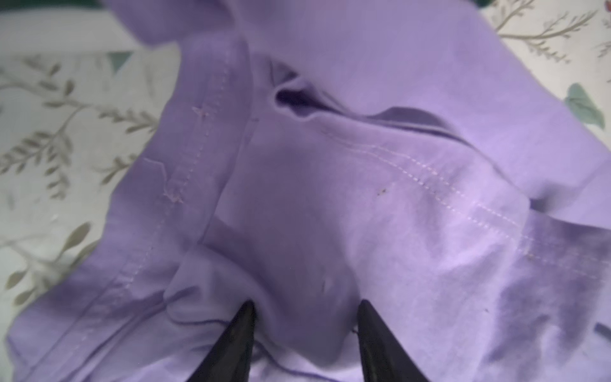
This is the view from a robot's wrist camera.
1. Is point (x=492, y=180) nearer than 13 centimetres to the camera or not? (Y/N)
Y
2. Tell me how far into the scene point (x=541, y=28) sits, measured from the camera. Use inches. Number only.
4.4
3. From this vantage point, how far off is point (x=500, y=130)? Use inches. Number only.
3.6
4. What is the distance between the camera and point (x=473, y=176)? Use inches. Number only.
3.7
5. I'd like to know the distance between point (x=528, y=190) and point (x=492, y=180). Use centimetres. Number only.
1.8
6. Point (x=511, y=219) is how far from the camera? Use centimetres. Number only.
9.5
